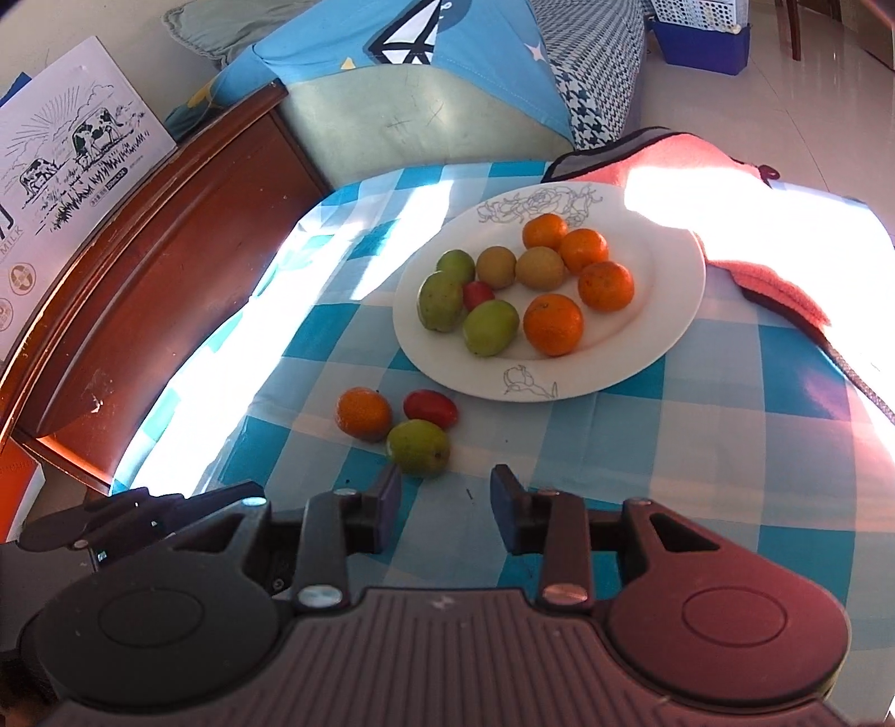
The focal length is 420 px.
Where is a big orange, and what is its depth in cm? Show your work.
Position in the image: (551, 321)
Edge pixels: (528, 307), (579, 341)
Span in pixels = sqrt((579 - 528)^2 + (341 - 307)^2) = 61 px
Physical span: about 3.2 cm
Depth = focal length * physical span / span in pixels = 420 * 3.2 / 61 = 22.0 cm
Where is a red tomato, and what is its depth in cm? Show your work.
Position in the image: (427, 405)
Edge pixels: (404, 399), (458, 416)
Span in pixels = sqrt((458 - 404)^2 + (416 - 399)^2) = 57 px
Physical span: about 3.1 cm
Depth = focal length * physical span / span in pixels = 420 * 3.1 / 57 = 22.8 cm
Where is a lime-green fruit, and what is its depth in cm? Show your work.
Position in the image: (492, 324)
Edge pixels: (468, 349), (512, 306)
Span in pixels = sqrt((512 - 468)^2 + (349 - 306)^2) = 62 px
Physical span: about 3.4 cm
Depth = focal length * physical span / span in pixels = 420 * 3.4 / 62 = 23.0 cm
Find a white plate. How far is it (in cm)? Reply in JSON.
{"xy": [620, 344], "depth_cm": 20.1}
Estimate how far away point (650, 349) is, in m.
0.188
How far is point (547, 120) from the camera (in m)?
0.333
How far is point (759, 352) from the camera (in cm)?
17.7
